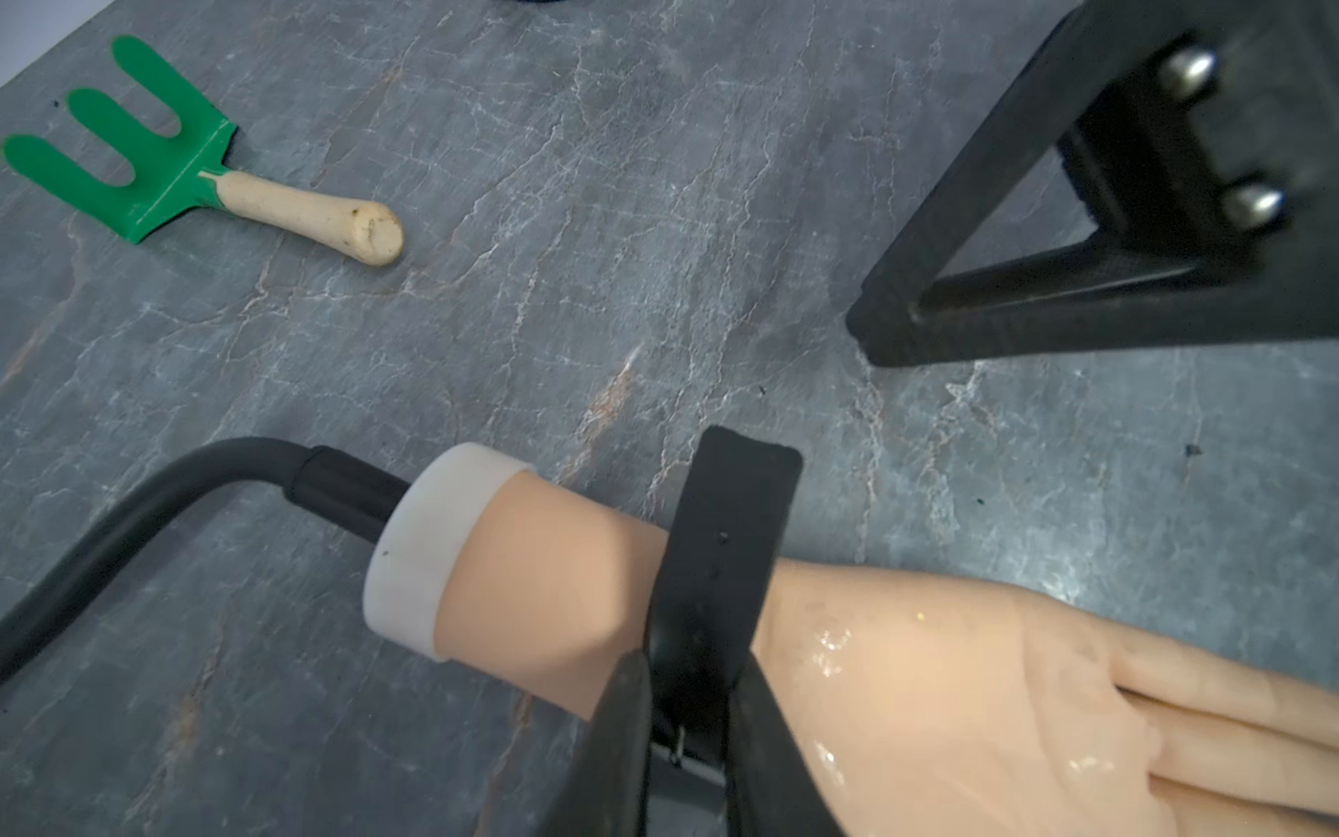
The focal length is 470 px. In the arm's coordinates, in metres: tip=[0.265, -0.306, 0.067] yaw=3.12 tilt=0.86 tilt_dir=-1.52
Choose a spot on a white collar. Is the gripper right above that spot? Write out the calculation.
White collar: at (427, 549)
Where the gripper would land: (676, 678)
Gap right in the image ≈ -0.055 m
Gap up in the image ≈ 0.024 m
Image right, in the arm's axes = (cos(yaw), sin(yaw)) = (cos(3.12), sin(3.12)) = (-1.000, 0.022)
Image up, in the arm's axes = (-sin(yaw), cos(yaw)) = (-0.022, -1.000)
Move = gap right * image right + gap up * image up = -0.055 * (-1.000, 0.022) + 0.024 * (-0.022, -1.000) = (0.054, -0.025) m
Target = tip + move = (0.265, -0.306) + (0.054, -0.025) = (0.319, -0.331) m
Length of the move = sqrt(0.054^2 + (-0.025)^2) = 0.060 m
Lined up (within 0.02 m)? 0.060 >= 0.02, so no
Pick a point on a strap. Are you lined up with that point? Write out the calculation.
Strap: at (724, 549)
Where the gripper would land: (676, 678)
Gap right in the image ≈ 0.011 m
Gap up in the image ≈ 0.022 m
Image right, in the arm's axes = (cos(yaw), sin(yaw)) = (cos(3.12), sin(3.12)) = (-1.000, 0.022)
Image up, in the arm's axes = (-sin(yaw), cos(yaw)) = (-0.022, -1.000)
Move = gap right * image right + gap up * image up = 0.011 * (-1.000, 0.022) + 0.022 * (-0.022, -1.000) = (-0.011, -0.022) m
Target = tip + move = (0.265, -0.306) + (-0.011, -0.022) = (0.254, -0.328) m
Length of the move = sqrt((-0.011)^2 + (-0.022)^2) = 0.025 m
Lined up (within 0.02 m)? 0.025 >= 0.02, so no
